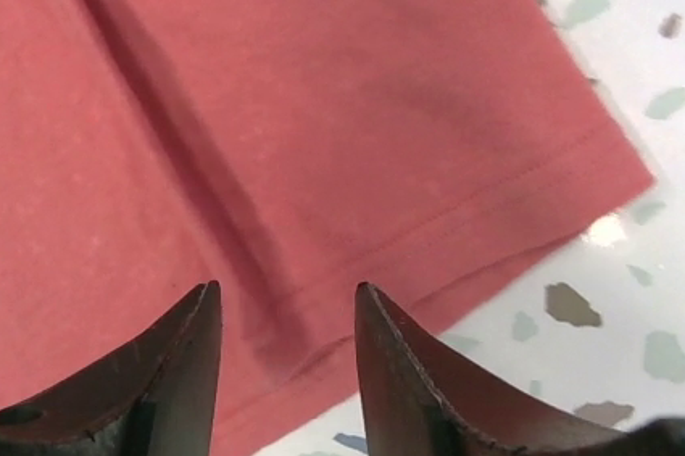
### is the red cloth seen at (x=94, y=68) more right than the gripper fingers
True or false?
false

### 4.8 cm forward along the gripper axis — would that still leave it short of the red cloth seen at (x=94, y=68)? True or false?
true

